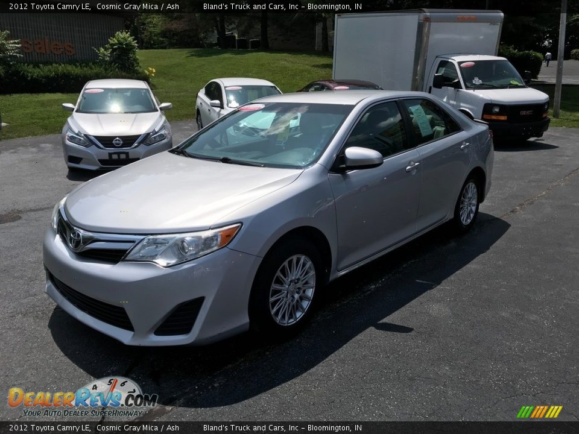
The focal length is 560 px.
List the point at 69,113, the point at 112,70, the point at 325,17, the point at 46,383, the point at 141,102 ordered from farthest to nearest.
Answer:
the point at 325,17, the point at 112,70, the point at 69,113, the point at 141,102, the point at 46,383

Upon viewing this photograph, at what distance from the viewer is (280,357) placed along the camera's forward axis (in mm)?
3629

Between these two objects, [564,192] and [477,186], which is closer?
[477,186]

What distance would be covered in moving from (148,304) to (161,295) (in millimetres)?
101

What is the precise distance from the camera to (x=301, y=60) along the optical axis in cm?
3428

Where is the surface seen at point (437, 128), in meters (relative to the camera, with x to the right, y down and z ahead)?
(1.46, -0.87, 5.51)

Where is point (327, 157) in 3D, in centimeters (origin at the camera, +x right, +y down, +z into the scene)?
(28, -44, 419)

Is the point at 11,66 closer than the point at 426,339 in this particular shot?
No

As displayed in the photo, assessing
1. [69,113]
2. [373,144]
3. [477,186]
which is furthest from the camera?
[69,113]

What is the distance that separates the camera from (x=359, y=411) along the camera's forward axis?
311 centimetres

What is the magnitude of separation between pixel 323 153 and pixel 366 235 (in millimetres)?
752

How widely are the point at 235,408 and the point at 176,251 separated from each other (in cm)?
94

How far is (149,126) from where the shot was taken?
9.57m

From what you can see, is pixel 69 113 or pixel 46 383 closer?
pixel 46 383

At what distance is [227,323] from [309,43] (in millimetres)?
53606

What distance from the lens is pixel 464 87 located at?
12727 mm

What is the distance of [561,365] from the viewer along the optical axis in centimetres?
358

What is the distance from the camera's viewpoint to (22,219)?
6.80m

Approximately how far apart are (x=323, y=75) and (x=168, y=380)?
26.5m

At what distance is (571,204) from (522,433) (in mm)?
5439

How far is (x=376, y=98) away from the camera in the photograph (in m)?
4.91

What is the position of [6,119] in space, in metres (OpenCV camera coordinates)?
(-8.12, -2.81, 16.08)

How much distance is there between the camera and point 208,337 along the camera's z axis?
3.31 m
